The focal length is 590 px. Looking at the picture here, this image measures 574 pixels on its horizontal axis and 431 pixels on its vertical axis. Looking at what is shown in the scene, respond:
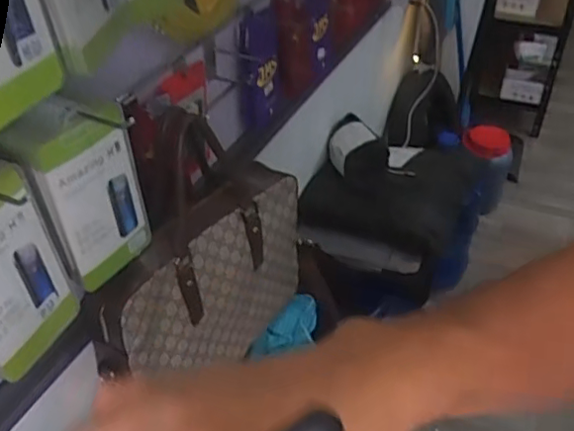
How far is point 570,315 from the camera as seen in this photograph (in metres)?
0.314

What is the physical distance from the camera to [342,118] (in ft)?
4.325

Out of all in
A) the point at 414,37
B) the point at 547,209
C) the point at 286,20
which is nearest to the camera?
the point at 286,20

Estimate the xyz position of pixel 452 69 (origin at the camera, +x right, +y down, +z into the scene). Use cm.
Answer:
(52.0, -45.7, 184.9)

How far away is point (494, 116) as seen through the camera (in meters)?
2.295

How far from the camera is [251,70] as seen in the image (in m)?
0.822

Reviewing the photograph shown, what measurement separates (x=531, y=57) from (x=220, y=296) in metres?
1.943

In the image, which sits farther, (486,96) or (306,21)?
(486,96)

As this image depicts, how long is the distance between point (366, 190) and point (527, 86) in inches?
53.82

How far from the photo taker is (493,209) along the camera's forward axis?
2077mm

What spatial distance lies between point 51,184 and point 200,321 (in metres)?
0.337

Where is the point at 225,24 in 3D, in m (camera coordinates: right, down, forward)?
(-0.078, -0.240, 0.740)

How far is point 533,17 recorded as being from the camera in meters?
2.158

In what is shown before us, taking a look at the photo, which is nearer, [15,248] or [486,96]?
[15,248]

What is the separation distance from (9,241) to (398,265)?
90.9 centimetres

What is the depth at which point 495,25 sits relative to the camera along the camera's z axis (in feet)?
6.456

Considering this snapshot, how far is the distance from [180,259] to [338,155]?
69.7 cm

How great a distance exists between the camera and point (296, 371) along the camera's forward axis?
248 mm

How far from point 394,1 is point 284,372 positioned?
4.162ft

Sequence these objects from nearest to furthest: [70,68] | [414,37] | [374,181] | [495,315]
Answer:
[495,315] → [70,68] → [374,181] → [414,37]

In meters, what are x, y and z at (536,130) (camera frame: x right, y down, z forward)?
(1.031, -0.349, 2.435)

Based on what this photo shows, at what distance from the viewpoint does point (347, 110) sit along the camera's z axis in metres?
1.315

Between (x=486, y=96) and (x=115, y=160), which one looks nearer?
(x=115, y=160)
